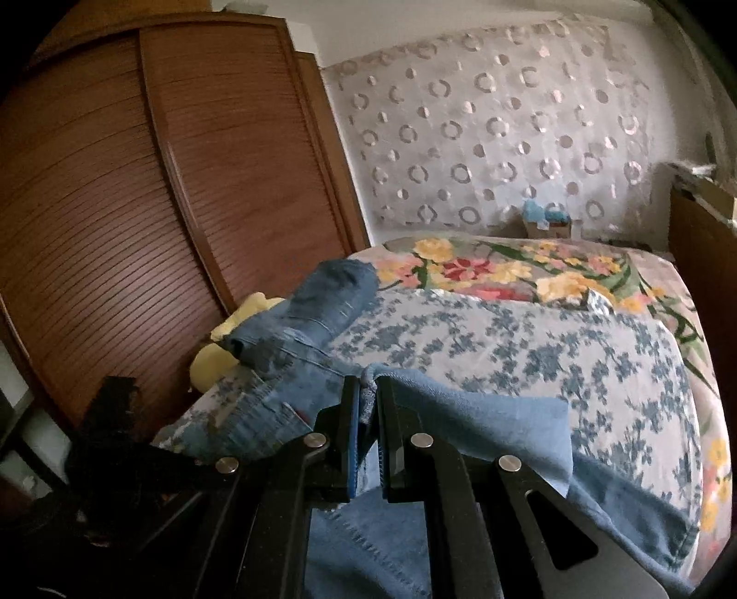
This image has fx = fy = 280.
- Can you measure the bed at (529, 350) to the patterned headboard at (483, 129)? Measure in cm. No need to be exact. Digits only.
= 177
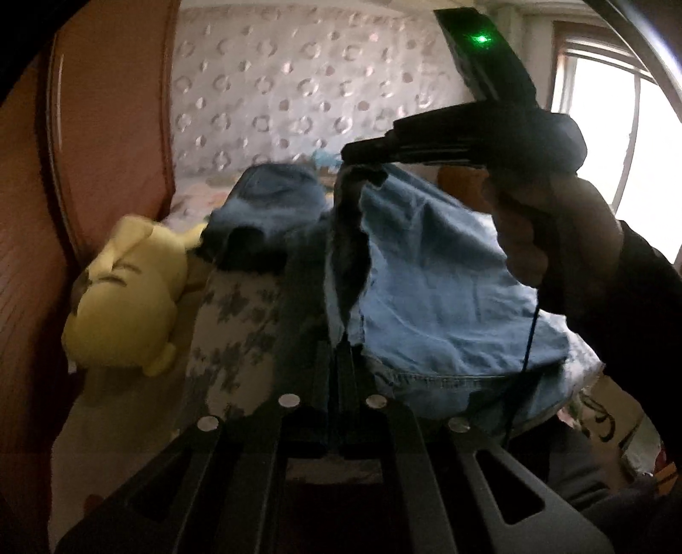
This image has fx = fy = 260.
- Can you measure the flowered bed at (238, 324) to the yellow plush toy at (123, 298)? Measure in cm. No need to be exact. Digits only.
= 26
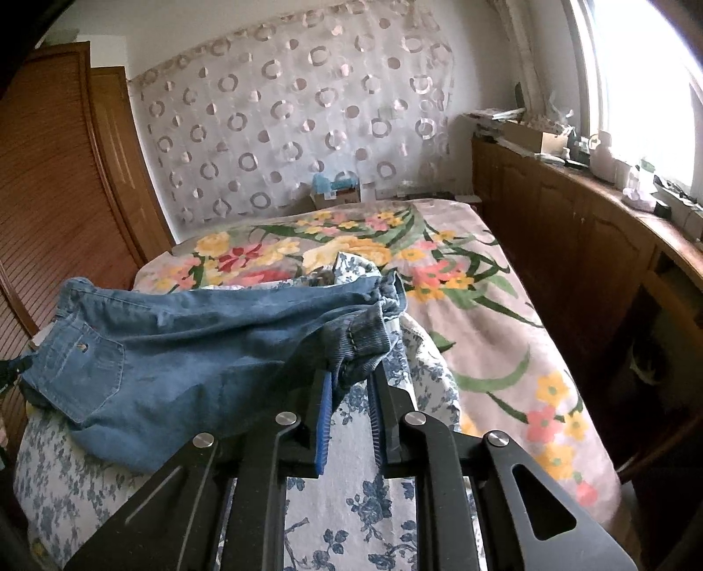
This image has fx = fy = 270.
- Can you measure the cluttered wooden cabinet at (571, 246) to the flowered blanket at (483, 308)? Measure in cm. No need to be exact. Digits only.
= 73
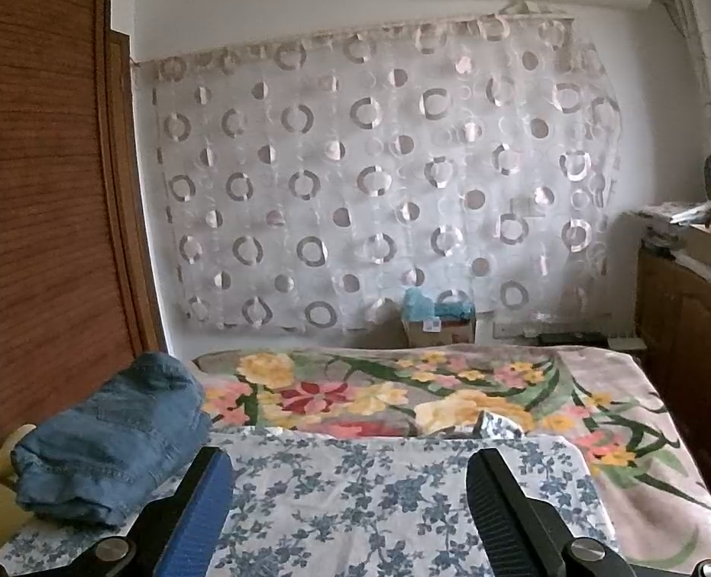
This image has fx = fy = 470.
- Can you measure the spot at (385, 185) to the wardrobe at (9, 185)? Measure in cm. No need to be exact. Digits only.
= 155
